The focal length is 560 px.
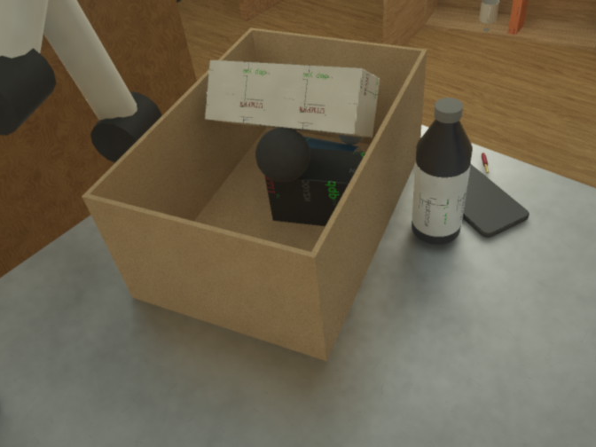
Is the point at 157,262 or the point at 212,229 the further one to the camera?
the point at 157,262

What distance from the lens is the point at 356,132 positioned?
2.104 ft

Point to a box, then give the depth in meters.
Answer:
(293,97), 0.660 meters

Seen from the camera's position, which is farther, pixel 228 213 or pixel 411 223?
pixel 228 213

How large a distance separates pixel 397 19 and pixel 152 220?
6.200ft

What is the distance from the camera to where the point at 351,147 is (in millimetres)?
780

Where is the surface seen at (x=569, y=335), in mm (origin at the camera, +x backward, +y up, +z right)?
(-601, -122, 294)

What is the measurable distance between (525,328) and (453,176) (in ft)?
0.608

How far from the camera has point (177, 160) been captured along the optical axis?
0.714 meters

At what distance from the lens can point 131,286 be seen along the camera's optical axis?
68.0 centimetres

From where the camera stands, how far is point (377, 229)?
2.275 ft

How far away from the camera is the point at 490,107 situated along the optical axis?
6.449 ft

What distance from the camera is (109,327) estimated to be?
671mm

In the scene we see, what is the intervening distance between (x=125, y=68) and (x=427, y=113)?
1.174 m

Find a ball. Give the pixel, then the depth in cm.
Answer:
(283, 154), 65.0 cm

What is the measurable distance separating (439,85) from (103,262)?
1663 millimetres

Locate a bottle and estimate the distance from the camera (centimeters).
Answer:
(441, 176), 63.3 centimeters

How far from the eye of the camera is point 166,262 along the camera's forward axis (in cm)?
60.3

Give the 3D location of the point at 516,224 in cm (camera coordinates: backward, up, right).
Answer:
(-72.0, -0.2, 28.3)

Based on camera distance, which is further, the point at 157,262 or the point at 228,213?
the point at 228,213
